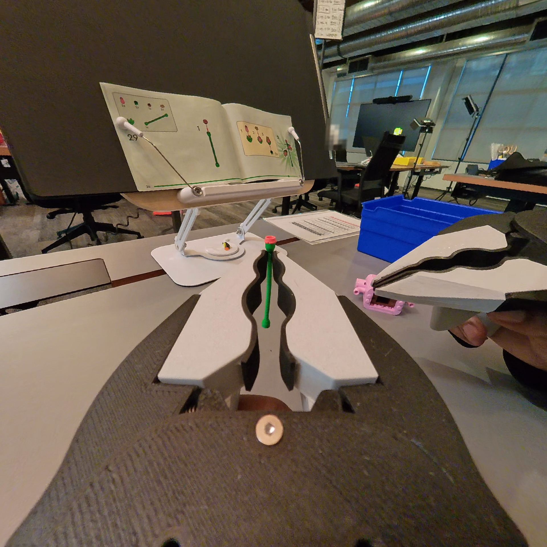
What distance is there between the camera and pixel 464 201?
174.81 inches

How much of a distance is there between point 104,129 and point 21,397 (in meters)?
0.24

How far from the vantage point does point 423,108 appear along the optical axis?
4.81 meters

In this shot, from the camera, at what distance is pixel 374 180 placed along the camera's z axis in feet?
7.30

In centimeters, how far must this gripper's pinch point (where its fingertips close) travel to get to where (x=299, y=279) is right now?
5.2

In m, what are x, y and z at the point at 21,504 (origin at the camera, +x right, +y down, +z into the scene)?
(-0.148, 0.135, 0.134)

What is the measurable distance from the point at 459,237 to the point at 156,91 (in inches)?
12.62

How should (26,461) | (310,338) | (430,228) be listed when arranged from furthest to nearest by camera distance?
(430,228) > (26,461) > (310,338)

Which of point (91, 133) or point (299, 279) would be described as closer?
point (299, 279)

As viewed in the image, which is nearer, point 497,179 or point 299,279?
point 299,279

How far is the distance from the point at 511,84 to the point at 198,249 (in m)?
7.83

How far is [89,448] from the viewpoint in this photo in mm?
51

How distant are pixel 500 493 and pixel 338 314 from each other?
19.5 cm

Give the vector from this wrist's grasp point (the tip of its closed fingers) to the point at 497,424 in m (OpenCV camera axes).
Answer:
(0.190, 0.142, 0.041)

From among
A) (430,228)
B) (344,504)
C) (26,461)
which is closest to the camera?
(344,504)

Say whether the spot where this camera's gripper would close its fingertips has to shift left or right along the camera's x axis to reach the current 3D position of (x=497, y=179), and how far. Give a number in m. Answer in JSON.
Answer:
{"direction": "right", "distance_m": 1.217}

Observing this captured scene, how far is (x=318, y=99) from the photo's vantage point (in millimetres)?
433

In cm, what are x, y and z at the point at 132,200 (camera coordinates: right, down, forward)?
(-14.8, -7.7, 24.2)

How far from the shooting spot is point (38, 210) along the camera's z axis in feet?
8.87

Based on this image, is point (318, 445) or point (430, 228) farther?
point (430, 228)

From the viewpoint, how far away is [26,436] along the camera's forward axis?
0.536ft

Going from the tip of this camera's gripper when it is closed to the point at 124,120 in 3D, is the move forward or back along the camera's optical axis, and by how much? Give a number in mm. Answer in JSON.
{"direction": "forward", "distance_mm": 71}

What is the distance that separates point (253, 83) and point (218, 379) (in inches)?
16.01

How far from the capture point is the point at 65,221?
2.42 metres

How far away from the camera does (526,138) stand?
487.1 cm

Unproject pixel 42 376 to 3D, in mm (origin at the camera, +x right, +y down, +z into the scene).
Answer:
(-205, 91, 204)

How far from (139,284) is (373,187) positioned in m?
2.40
